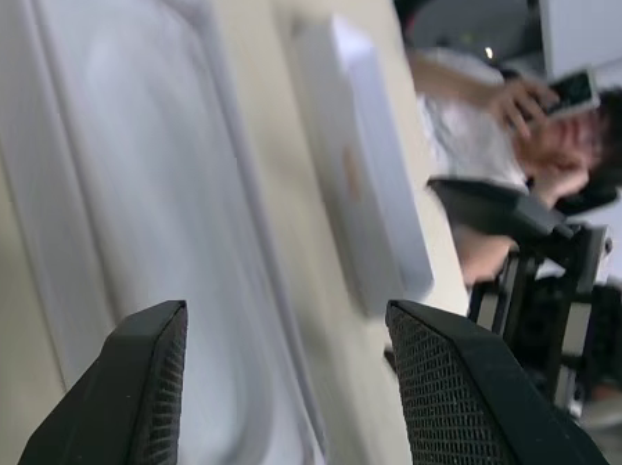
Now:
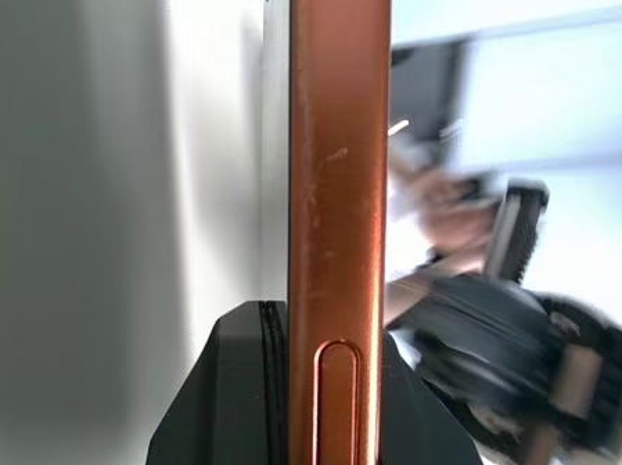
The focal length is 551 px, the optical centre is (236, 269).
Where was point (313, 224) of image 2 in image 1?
moved
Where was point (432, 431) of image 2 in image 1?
on the gripper
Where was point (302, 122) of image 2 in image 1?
moved
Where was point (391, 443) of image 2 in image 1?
on the gripper
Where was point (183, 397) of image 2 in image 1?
on the gripper
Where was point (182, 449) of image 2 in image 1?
on the gripper
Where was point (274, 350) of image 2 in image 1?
on the gripper
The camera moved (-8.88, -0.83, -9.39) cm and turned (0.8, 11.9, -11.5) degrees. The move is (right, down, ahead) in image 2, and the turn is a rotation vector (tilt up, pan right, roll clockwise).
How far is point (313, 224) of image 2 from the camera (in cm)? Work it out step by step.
Match in image 1: it moved, so can't triangulate
Depth ≈ 5.8 cm
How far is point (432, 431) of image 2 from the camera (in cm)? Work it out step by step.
Match in image 1: it moves with the camera, so can't triangulate
Depth ≈ 6.8 cm
